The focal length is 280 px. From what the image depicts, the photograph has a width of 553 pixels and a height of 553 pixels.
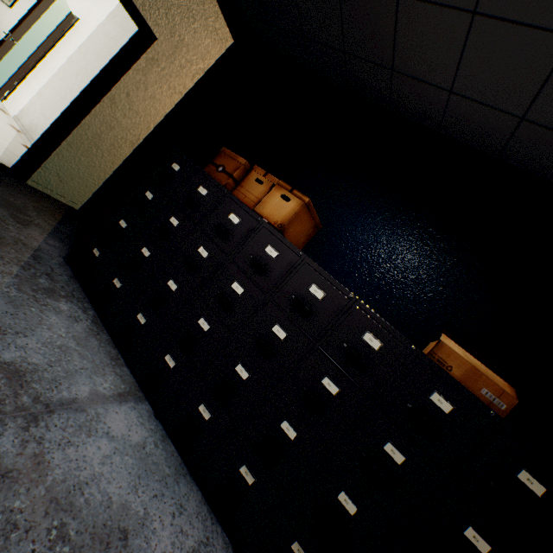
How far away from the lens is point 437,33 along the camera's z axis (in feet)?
5.77

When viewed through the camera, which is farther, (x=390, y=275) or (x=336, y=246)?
(x=336, y=246)

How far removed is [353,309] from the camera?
150cm

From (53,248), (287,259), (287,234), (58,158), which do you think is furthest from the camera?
(58,158)

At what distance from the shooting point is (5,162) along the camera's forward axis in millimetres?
3072

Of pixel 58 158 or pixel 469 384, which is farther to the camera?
pixel 58 158

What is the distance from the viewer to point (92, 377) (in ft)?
5.13

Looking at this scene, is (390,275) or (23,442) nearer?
(23,442)

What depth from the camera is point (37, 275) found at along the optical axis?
192 cm

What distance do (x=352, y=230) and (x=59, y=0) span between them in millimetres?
8115

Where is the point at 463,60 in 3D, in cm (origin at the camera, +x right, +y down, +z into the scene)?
(120, -139, 177)

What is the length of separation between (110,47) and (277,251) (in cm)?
527

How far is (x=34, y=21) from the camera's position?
4.20m

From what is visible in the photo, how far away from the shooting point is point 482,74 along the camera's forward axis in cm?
176

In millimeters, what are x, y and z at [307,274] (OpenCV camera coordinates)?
(182, -13, 1644)

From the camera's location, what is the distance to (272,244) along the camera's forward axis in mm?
1772

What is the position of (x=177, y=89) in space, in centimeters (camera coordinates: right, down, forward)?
(-124, -235, 347)

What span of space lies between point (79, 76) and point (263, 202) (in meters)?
4.93

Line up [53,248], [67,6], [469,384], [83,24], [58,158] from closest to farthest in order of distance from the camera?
[469,384], [53,248], [58,158], [83,24], [67,6]

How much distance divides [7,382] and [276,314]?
126 centimetres

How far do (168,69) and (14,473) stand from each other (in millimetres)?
3899

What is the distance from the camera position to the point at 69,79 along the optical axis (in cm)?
463

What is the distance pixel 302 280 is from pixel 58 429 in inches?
53.0
